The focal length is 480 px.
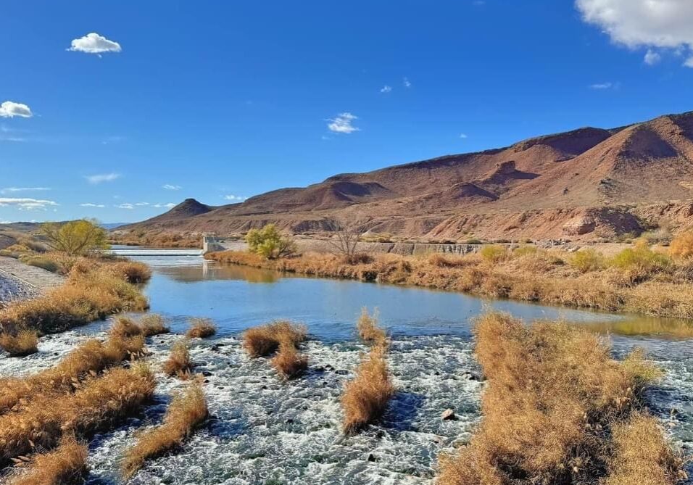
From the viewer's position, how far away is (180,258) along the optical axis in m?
57.0

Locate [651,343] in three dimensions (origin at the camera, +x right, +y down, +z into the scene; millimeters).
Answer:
(10050, 3355, 16012)

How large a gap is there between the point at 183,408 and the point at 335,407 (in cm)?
322

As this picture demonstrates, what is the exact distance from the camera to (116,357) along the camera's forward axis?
13.3 metres

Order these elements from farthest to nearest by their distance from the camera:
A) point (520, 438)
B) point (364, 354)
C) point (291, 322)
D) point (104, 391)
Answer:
1. point (291, 322)
2. point (364, 354)
3. point (104, 391)
4. point (520, 438)

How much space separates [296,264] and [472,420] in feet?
106

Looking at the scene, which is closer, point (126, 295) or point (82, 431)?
point (82, 431)

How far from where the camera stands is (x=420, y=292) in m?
28.8

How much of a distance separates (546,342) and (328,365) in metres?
6.30

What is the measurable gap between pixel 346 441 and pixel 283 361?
403 centimetres

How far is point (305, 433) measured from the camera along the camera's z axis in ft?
30.9

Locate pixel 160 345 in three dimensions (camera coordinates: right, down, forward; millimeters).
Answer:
(-6096, 3378, 15642)

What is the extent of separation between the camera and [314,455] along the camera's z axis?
28.2 feet

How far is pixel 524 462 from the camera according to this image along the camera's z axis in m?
7.37

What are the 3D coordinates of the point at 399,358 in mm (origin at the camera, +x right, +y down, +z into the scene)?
(1586, 3468, 14367)

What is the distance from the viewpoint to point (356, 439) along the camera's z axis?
9.19 metres

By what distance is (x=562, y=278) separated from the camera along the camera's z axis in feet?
95.8

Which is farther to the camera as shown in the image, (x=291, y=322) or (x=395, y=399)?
(x=291, y=322)

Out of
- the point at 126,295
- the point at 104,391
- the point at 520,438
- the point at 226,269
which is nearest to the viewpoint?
the point at 520,438

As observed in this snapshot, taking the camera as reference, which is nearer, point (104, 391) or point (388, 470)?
point (388, 470)

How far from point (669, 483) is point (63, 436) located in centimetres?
985

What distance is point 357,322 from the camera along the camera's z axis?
1922cm

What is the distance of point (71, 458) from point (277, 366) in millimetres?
5693
